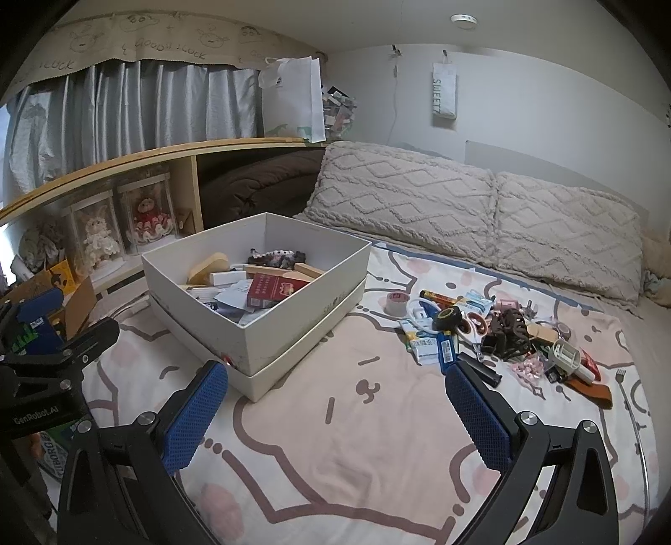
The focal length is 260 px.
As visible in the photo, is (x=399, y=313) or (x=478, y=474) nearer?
(x=478, y=474)

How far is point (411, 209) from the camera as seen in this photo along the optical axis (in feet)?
2.55

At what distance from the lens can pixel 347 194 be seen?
2.776 ft

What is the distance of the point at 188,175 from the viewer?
58.1cm

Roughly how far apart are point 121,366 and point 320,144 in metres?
1.02

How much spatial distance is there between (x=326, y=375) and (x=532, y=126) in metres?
1.37

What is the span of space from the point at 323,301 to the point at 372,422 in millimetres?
169

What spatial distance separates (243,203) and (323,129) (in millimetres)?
509

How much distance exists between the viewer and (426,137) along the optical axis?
110.4cm

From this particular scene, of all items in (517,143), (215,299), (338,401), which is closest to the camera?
(338,401)

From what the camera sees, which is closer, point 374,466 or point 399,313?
point 374,466

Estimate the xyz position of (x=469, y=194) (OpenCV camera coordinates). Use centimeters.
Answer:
(43.6, -31.3, 73.8)

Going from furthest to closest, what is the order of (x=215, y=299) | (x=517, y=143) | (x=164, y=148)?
(x=517, y=143)
(x=164, y=148)
(x=215, y=299)

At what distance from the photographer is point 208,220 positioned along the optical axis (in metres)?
0.66

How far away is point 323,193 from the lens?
0.88 metres

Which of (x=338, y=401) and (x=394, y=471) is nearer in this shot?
(x=394, y=471)

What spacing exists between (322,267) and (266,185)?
0.39 meters

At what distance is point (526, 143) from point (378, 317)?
1.18 meters

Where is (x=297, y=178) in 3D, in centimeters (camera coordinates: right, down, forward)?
(-14.0, -38.2, 83.4)

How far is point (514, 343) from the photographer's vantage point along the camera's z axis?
0.33m

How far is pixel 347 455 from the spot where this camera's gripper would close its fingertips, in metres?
0.15

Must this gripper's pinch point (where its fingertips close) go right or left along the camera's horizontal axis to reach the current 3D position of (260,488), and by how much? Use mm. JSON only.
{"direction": "left", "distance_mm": 71}

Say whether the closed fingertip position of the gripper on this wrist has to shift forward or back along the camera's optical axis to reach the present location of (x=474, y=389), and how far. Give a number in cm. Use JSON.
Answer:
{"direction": "back", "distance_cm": 4.6}

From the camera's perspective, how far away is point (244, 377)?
0.26 m

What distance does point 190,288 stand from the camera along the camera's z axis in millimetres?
335

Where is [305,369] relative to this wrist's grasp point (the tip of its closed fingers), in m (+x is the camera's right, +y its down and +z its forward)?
(-0.044, 0.070, 0.202)

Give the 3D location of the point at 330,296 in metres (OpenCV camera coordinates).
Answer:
(-0.010, 0.011, 0.366)
